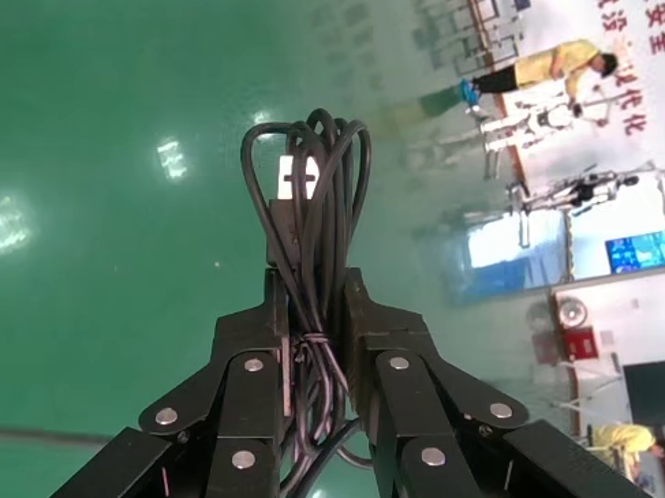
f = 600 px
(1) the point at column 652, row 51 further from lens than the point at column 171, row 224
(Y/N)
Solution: Y
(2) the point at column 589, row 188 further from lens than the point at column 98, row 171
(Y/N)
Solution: Y
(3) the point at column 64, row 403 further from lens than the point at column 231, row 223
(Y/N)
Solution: N
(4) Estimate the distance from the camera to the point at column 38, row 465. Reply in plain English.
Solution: Its depth is about 21.8 inches.
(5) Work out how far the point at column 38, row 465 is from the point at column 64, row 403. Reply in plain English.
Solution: My estimate is 2.7 inches.
